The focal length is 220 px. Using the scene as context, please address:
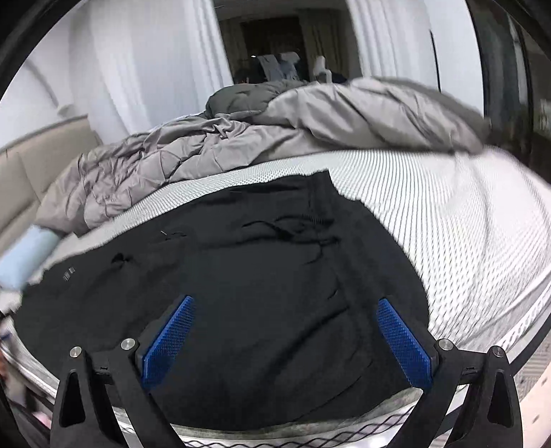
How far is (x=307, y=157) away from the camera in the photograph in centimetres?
58.0

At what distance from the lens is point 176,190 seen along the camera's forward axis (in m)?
0.629

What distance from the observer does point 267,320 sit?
0.153m

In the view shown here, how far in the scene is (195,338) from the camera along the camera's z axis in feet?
0.481

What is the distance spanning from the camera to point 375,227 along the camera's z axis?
8.50 inches

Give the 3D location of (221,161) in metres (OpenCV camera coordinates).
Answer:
(-0.171, -0.196, 0.651)

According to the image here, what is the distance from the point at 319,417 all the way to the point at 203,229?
0.918 ft

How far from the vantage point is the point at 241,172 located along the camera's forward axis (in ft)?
1.982

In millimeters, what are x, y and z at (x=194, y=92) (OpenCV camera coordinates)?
(-663, -1057, 1431)

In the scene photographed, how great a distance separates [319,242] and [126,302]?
221 millimetres

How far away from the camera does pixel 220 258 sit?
222 mm

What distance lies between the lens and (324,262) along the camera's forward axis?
19.2cm

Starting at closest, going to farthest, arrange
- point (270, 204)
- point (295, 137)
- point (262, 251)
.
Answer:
point (262, 251), point (270, 204), point (295, 137)

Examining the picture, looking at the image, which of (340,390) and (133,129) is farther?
(133,129)

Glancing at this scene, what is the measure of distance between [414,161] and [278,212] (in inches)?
14.00

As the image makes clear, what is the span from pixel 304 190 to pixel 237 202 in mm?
120

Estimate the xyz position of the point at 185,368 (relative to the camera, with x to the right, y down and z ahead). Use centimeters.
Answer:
(-6.9, 10.6, 12.6)

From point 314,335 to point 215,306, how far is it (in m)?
0.086

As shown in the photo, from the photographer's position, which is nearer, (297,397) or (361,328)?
(297,397)

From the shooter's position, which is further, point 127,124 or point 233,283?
point 127,124

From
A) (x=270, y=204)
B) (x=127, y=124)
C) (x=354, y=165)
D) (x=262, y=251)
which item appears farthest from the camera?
(x=127, y=124)

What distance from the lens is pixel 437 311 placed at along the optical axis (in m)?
0.148

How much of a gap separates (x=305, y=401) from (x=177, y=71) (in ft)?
6.477
